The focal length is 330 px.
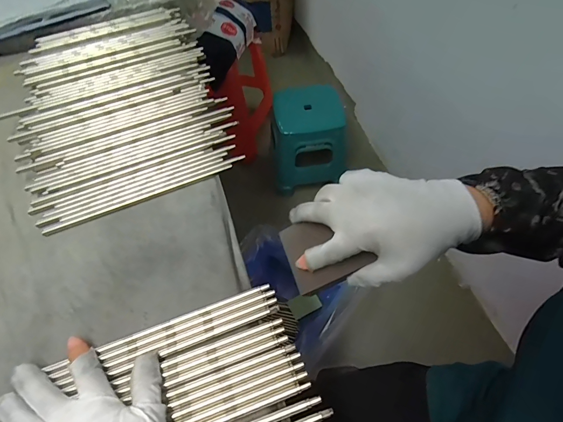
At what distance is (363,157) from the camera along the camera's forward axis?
1.350 metres

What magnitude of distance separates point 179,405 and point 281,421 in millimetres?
84

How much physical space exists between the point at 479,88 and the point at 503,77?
0.087 metres

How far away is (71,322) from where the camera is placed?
0.319 m

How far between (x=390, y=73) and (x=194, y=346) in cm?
122.4

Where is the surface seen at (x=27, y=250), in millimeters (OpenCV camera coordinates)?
(-283, 43, 367)

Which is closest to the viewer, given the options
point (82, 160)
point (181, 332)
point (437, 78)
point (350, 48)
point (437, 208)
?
point (437, 208)

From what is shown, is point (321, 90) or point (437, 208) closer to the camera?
point (437, 208)

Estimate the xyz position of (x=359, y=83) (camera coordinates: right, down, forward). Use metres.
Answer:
(0.344, -0.561, 1.453)

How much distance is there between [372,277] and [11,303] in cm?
35.6

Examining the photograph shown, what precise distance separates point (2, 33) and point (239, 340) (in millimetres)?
668

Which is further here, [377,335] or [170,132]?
[377,335]

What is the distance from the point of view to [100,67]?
49.2 centimetres

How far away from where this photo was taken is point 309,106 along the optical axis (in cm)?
117.3

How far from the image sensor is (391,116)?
4.526 feet

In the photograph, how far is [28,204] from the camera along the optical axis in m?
0.401

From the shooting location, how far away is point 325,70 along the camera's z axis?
1766 millimetres

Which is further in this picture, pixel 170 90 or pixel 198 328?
pixel 170 90

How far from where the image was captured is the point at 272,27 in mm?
1864

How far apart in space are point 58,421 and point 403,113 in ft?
4.498

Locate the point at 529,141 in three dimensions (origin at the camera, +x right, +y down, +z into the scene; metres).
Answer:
(0.920, -0.257, 1.226)

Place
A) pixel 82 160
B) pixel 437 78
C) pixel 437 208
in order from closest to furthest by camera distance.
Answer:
1. pixel 437 208
2. pixel 82 160
3. pixel 437 78

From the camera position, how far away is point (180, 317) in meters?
0.307
